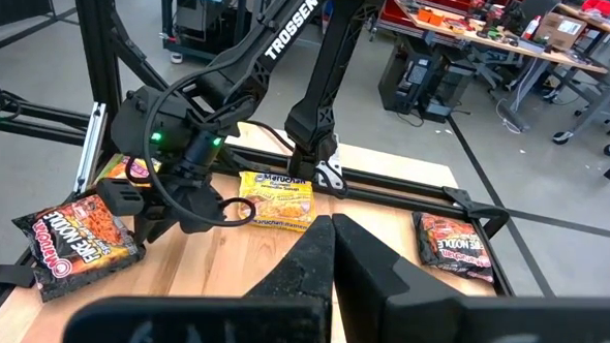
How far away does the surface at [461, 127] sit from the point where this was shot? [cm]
approximately 301 cm
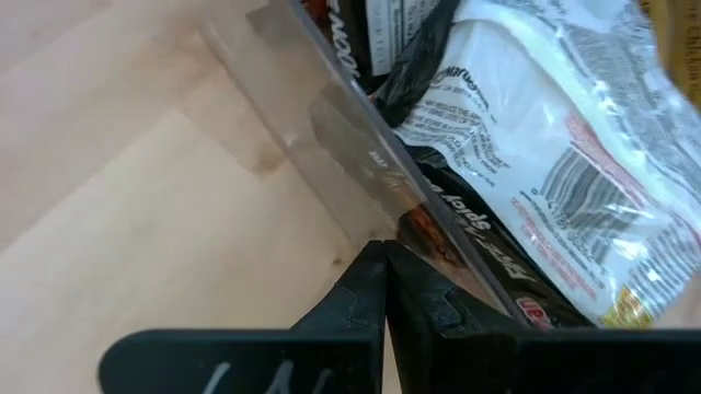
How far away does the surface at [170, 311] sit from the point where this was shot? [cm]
approximately 13 cm
